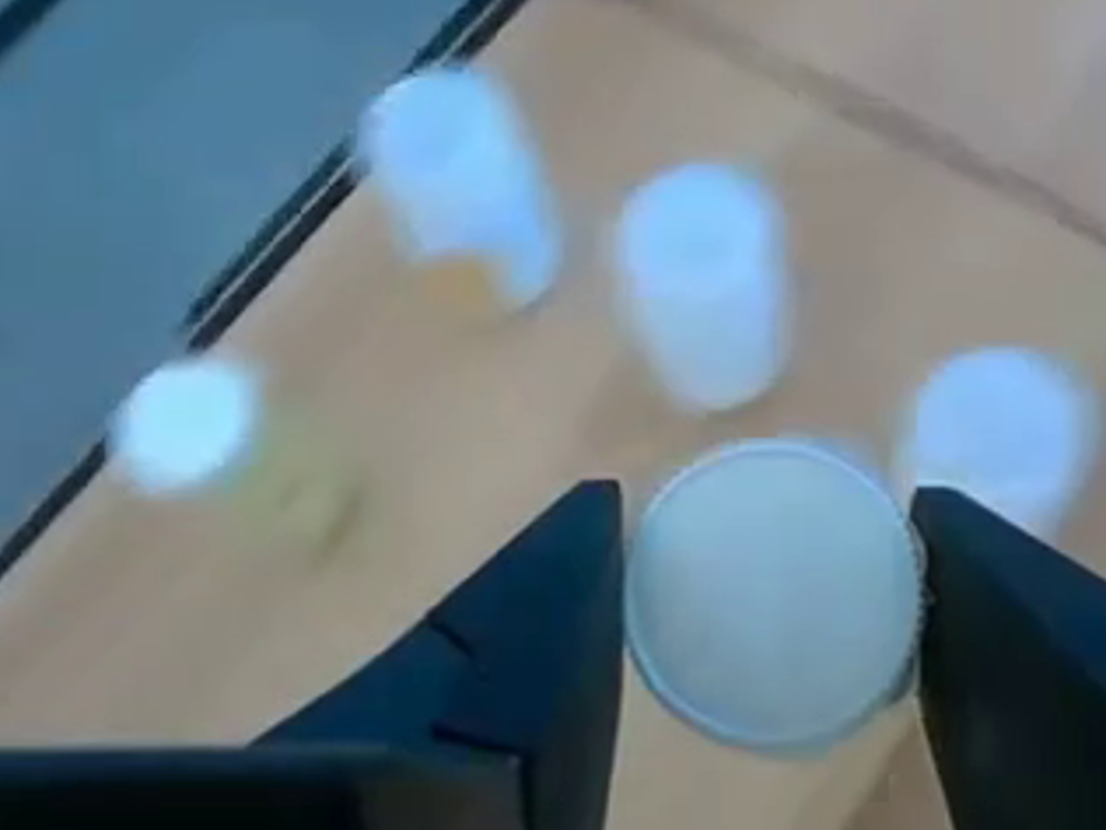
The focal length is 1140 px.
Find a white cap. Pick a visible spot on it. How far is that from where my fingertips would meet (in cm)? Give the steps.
Where the fingertips would meet: pixel (780, 548), depth ≈ 11.0 cm
White cap: pixel (187, 425), depth ≈ 21.9 cm
Forward = object depth - fingertip depth = 21.9 - 11.0 = 10.9 cm
Right of the fingertips ≈ -10.5 cm
Down from the fingertips ≈ -0.4 cm
Straight-line distance = √(forward² + right² + down²) = √(10.9² + (-10.5)² + (-0.4)²) = 15.1 cm
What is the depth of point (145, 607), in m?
0.268
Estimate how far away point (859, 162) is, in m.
0.294
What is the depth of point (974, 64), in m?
0.357
